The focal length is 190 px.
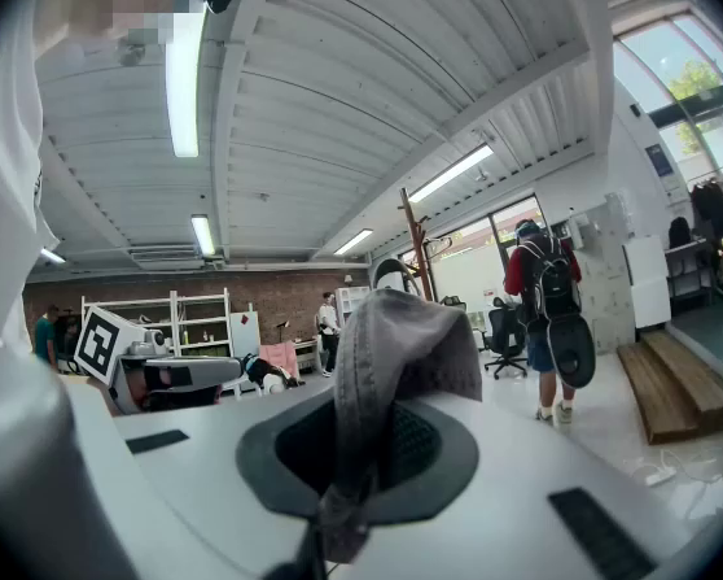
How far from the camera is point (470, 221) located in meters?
3.532

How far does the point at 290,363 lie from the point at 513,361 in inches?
138.07

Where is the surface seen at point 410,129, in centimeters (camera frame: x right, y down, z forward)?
(50.0, -165.2, 163.2)

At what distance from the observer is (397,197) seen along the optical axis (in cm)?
298.8

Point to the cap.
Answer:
(398, 339)

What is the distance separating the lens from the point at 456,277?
3.929 m

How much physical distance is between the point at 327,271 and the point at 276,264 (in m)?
1.427

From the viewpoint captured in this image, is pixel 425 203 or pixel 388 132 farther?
pixel 425 203

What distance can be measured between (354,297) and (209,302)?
11.385 feet

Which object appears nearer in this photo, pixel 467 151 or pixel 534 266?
pixel 534 266

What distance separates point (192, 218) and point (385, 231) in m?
3.611

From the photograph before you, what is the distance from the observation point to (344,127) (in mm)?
1541

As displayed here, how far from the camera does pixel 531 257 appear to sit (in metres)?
1.090

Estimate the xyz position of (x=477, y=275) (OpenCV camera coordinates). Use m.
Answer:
(2.300, -0.270, 3.544)

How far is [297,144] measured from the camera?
163.5cm

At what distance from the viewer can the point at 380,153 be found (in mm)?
1959

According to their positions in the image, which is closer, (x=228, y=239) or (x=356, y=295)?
(x=228, y=239)

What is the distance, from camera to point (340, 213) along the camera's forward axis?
3.194 metres
